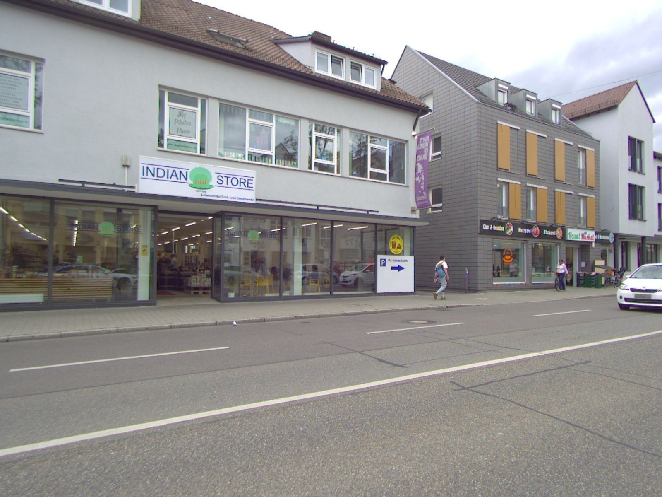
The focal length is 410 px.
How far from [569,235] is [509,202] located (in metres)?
5.65

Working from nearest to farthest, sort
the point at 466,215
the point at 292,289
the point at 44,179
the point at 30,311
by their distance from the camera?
1. the point at 30,311
2. the point at 44,179
3. the point at 292,289
4. the point at 466,215

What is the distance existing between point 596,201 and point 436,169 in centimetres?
1432

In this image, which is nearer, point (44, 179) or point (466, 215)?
point (44, 179)

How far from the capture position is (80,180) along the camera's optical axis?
10464 mm

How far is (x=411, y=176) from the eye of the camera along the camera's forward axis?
18.2 m

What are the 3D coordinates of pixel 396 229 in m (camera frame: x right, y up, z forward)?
(2.95, 0.84, 18.66)

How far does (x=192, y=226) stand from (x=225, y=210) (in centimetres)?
826

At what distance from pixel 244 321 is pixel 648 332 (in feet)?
28.0

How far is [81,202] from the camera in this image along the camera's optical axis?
1328cm

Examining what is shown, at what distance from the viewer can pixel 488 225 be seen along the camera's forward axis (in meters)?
20.6

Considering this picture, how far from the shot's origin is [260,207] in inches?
540

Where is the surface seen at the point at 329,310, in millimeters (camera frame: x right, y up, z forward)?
(-56, -1690, 11614)

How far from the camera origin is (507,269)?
74.7ft

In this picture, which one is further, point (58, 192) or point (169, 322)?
point (58, 192)

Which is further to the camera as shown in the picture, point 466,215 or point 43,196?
point 466,215

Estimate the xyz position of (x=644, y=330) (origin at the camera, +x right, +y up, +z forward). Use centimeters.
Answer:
(628, -158, 841)

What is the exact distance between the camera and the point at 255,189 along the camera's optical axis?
555 inches

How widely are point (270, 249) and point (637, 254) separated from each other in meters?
27.0

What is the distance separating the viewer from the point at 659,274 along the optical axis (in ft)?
43.2

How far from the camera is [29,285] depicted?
11.2 m

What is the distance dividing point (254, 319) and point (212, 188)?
171 inches

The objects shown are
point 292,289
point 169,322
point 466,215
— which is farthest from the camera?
point 466,215
